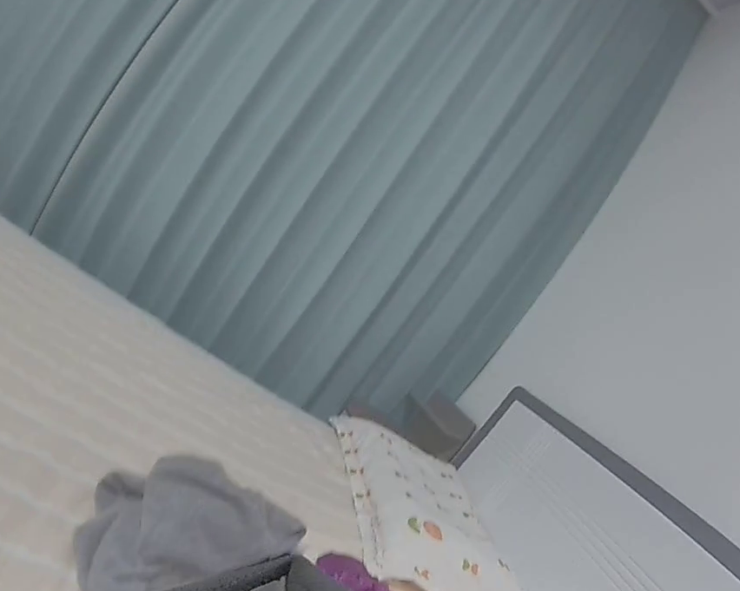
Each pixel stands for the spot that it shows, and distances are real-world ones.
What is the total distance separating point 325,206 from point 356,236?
150mm

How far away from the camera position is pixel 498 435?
4.519 feet

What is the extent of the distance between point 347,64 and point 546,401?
4.226 ft

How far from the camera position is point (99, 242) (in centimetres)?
140.2

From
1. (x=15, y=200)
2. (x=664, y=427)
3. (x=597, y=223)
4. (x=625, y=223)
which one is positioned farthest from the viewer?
(x=597, y=223)

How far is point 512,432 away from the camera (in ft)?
4.370

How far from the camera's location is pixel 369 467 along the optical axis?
1.054 metres

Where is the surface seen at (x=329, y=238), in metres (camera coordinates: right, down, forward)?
(-0.138, -0.201, 1.573)

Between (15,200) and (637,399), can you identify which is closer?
(637,399)

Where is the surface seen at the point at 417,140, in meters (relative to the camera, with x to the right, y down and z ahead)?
(0.173, -0.551, 1.590)

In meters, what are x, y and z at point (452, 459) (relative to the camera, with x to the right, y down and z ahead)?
(0.293, 0.550, 1.470)

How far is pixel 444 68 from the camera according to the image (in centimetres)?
157.4

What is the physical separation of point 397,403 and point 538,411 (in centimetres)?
61.1

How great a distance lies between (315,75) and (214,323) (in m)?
0.934

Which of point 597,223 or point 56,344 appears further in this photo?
point 597,223

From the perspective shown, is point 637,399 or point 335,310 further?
point 335,310

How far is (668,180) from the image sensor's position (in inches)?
58.48

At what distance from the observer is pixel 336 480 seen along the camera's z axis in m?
0.994

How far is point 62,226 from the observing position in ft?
4.471

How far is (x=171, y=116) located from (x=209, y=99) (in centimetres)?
14.2

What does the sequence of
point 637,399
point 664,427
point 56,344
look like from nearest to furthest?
point 56,344 < point 664,427 < point 637,399

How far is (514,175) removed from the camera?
1.691 m

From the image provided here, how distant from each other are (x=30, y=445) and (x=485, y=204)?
1595mm
